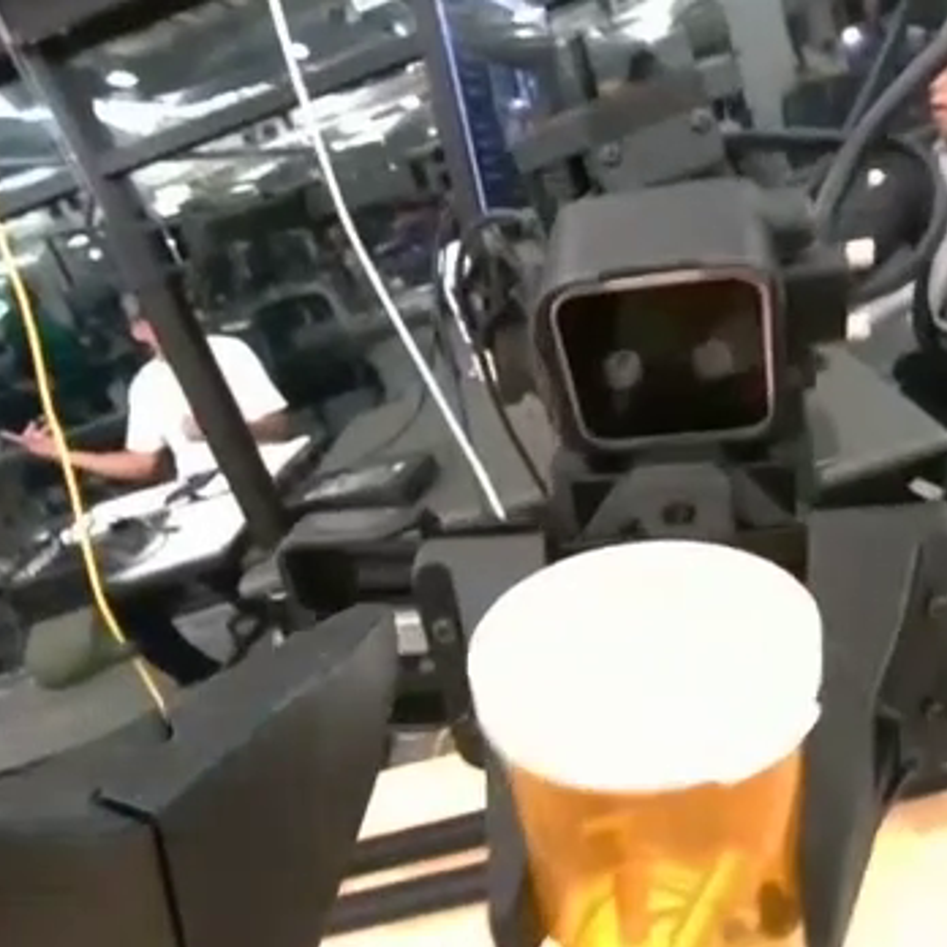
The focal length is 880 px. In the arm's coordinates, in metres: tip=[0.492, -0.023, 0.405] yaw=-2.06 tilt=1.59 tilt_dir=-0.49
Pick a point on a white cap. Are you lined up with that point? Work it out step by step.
White cap: pixel (649, 649)
Where the gripper would land if lowered straight down: (647, 664)
Gap right in the image ≈ 0.000 m
Gap up in the image ≈ 0.004 m
Image right, in the arm's axes = (cos(yaw), sin(yaw)) = (cos(-2.06), sin(-2.06)) = (-0.470, -0.883)
Image up, in the arm's axes = (-sin(yaw), cos(yaw)) = (0.883, -0.470)
Move = gap right · image right + gap up · image up = 0.000 · (-0.470, -0.883) + 0.004 · (0.883, -0.470) = (0.004, -0.002) m
New position = tip + move = (0.492, -0.023) + (0.004, -0.002) = (0.496, -0.025) m
Length of the move = √(0.004² + (-0.002)²) = 0.004 m
Lined up (within 0.02 m)? 0.004 < 0.02, so yes
